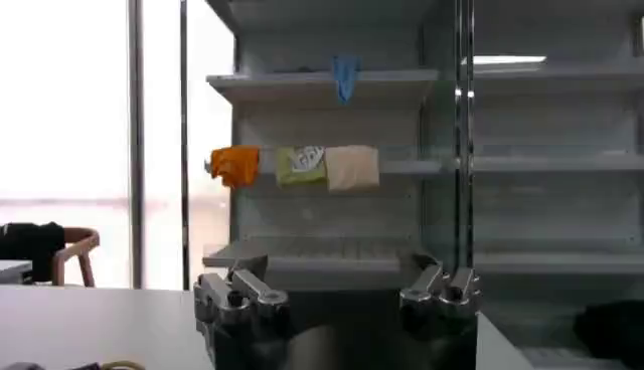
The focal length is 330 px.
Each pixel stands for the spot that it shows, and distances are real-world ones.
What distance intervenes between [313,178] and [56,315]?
810 mm

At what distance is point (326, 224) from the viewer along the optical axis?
1.611 meters

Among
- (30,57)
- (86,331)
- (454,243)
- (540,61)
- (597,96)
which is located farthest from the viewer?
(30,57)

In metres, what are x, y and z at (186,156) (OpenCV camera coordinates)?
(-0.497, -0.125, 1.186)

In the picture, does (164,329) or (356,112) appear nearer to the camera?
(164,329)

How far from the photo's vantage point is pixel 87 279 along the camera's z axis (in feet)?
5.436

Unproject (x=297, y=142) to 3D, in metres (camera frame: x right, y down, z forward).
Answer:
(-0.140, -0.240, 1.635)

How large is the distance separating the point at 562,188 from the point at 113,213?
242.3cm

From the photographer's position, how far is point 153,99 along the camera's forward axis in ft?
6.366

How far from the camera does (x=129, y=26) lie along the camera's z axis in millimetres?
1933

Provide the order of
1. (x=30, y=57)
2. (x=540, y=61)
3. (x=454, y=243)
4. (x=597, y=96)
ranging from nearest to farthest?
1. (x=454, y=243)
2. (x=540, y=61)
3. (x=597, y=96)
4. (x=30, y=57)

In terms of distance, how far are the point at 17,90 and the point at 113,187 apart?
2.822 feet

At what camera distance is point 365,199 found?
1.591 m

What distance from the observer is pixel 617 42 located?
1312mm

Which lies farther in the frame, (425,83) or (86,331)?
(425,83)

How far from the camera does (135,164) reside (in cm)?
195.3

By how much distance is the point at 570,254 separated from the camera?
1.290 m

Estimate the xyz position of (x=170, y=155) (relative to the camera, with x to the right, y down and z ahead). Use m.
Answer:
(-0.905, -0.210, 1.935)

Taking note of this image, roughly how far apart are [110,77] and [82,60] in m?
0.213

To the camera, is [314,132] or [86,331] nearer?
[86,331]

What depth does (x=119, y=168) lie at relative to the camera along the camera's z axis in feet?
6.533

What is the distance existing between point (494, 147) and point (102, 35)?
2.288 metres

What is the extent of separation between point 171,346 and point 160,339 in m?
0.034
